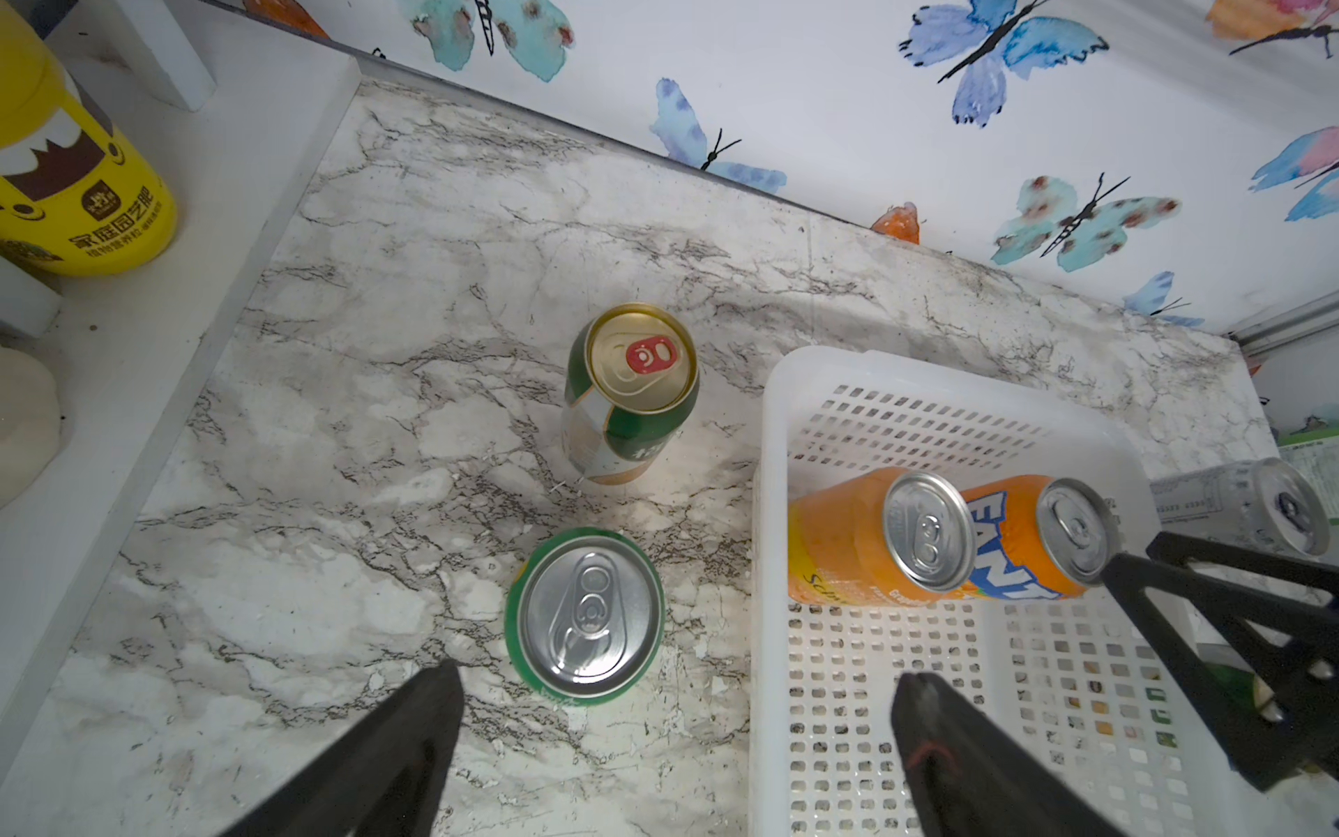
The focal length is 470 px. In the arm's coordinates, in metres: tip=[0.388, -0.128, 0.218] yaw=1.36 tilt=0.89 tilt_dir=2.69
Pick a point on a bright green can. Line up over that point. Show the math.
Bright green can: pixel (588, 594)
Spot straight below the gripper: (607, 665)
Gap right in the image ≈ -0.009 m
Gap up in the image ≈ 0.024 m
Image right, in the arm's axes = (cos(yaw), sin(yaw)) = (cos(1.36), sin(1.36)) = (0.209, 0.978)
Image up, in the arm's axes = (-sin(yaw), cos(yaw)) = (-0.978, 0.209)
Move = gap right × image right + gap up × image up = -0.009 × (0.209, 0.978) + 0.024 × (-0.978, 0.209) = (-0.025, -0.004) m
Target = tip + move = (0.388, -0.128) + (-0.025, -0.004) = (0.363, -0.132) m
Distance to move = √((-0.025)² + (-0.004)²) = 0.025 m
Lined up to begin with (within 0.02 m)? 0.025 ≥ 0.02, so no
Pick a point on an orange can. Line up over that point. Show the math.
Orange can: pixel (881, 533)
Spot straight below the gripper: (607, 665)
Gap right in the image ≈ 0.120 m
Gap up in the image ≈ 0.050 m
Image right, in the arm's axes = (cos(yaw), sin(yaw)) = (cos(1.36), sin(1.36)) = (0.209, 0.978)
Image up, in the arm's axes = (-sin(yaw), cos(yaw)) = (-0.978, 0.209)
Move = gap right × image right + gap up × image up = 0.120 × (0.209, 0.978) + 0.050 × (-0.978, 0.209) = (-0.024, 0.128) m
Target = tip + move = (0.388, -0.128) + (-0.024, 0.128) = (0.364, 0.000) m
Distance to move = √((-0.024)² + 0.128²) = 0.130 m
Lined up to begin with (within 0.02 m)? 0.130 ≥ 0.02, so no
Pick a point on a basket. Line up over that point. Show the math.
Basket: pixel (1057, 669)
Spot straight below the gripper: (607, 665)
Gap right in the image ≈ 0.302 m
Gap up in the image ≈ -0.010 m
Image right, in the arm's axes = (cos(yaw), sin(yaw)) = (cos(1.36), sin(1.36)) = (0.209, 0.978)
Image up, in the arm's axes = (-sin(yaw), cos(yaw)) = (-0.978, 0.209)
Move = gap right × image right + gap up × image up = 0.302 × (0.209, 0.978) + (-0.010) × (-0.978, 0.209) = (0.073, 0.293) m
Target = tip + move = (0.388, -0.128) + (0.073, 0.293) = (0.461, 0.165) m
Distance to move = √(0.073² + 0.293²) = 0.302 m
Lined up to begin with (within 0.02 m)? 0.302 ≥ 0.02, so no
